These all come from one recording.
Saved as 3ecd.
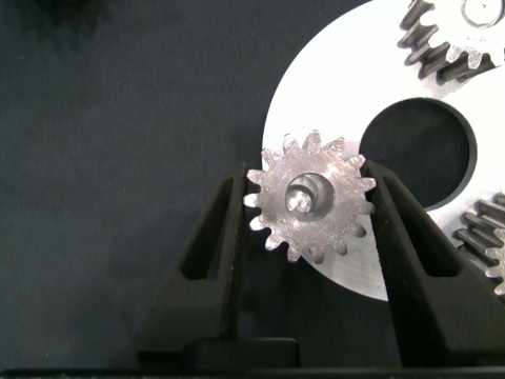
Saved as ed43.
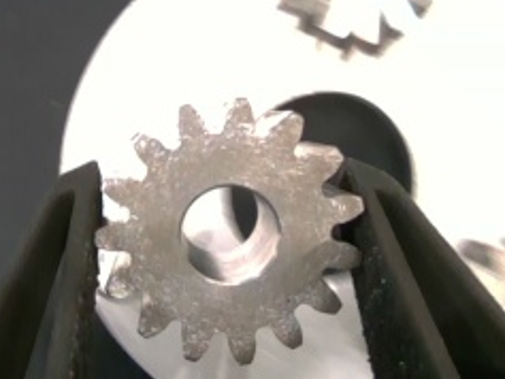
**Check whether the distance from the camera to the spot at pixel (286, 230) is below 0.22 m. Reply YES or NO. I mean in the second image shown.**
YES

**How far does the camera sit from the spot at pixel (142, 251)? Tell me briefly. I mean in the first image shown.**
It's roughly 0.186 m from the lens.

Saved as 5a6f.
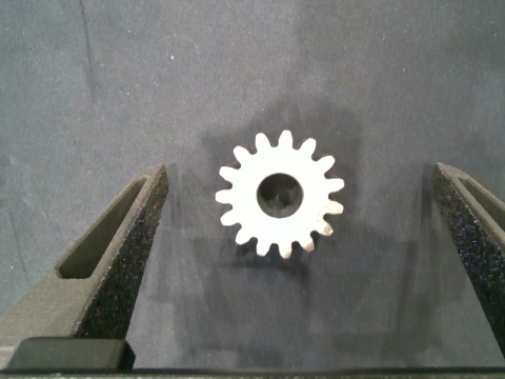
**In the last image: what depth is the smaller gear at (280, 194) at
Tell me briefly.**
0.134 m.

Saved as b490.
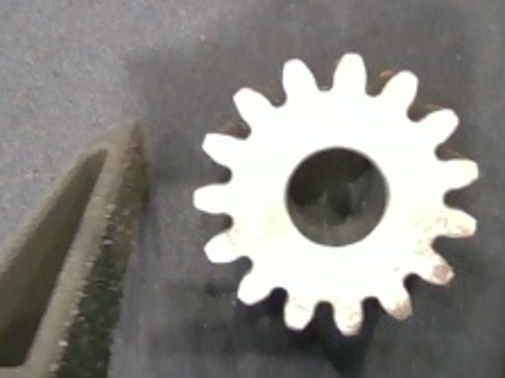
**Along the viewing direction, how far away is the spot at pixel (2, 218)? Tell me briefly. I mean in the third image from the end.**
The spot at pixel (2, 218) sits about 0.195 m away.

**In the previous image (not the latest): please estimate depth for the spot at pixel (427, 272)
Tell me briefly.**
0.136 m from the camera.

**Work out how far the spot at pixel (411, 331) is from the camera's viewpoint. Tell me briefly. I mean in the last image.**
It's roughly 0.137 m from the lens.

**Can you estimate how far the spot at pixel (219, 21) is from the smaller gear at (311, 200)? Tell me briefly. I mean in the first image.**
Roughly 0.102 m in a straight line.

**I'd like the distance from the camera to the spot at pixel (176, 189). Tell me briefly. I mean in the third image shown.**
The depth is 0.140 m.

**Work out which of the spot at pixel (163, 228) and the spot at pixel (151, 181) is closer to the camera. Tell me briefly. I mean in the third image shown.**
The spot at pixel (151, 181).

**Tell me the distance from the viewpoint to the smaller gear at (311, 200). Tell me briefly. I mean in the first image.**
0.110 m, roughly.

